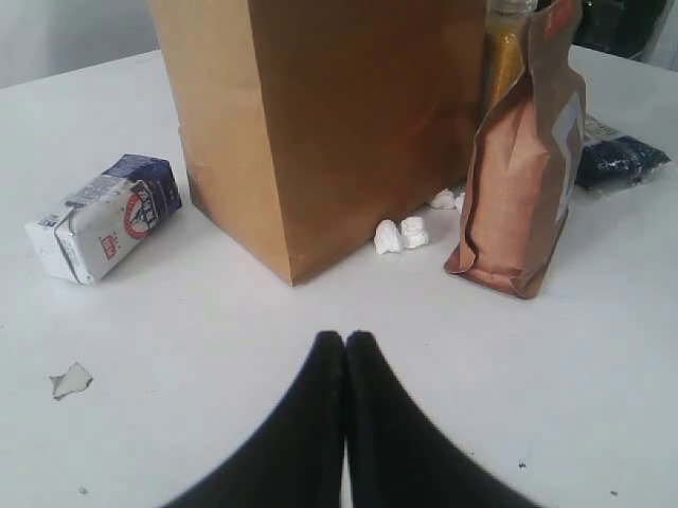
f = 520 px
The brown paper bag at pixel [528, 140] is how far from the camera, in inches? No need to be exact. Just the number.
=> 12
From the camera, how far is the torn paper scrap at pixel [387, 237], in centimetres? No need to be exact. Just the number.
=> 39
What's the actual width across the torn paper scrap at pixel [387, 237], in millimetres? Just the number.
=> 20
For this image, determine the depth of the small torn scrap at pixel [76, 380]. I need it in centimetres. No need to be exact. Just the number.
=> 30
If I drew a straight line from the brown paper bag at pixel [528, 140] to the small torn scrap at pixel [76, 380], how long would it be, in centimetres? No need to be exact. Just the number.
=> 29
